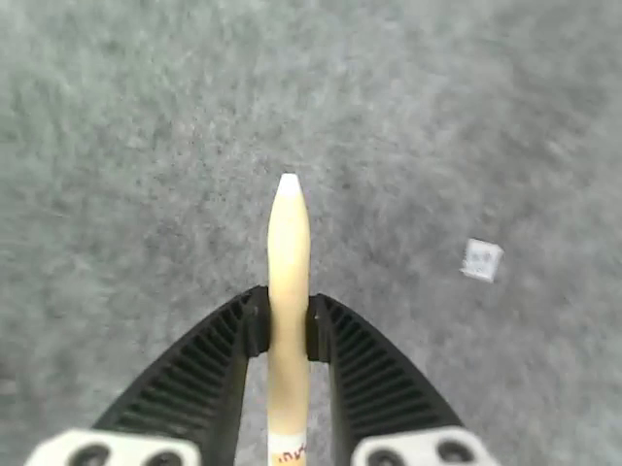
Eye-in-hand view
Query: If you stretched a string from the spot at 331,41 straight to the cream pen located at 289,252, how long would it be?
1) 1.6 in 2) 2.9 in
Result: 2) 2.9 in
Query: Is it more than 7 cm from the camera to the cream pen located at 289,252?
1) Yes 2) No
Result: 1) Yes
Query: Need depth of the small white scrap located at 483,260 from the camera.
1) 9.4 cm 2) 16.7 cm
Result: 2) 16.7 cm
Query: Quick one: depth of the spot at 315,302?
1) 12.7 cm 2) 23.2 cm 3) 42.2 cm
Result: 1) 12.7 cm
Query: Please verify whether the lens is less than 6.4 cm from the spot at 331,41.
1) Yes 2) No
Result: 2) No
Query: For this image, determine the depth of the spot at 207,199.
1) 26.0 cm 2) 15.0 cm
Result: 2) 15.0 cm
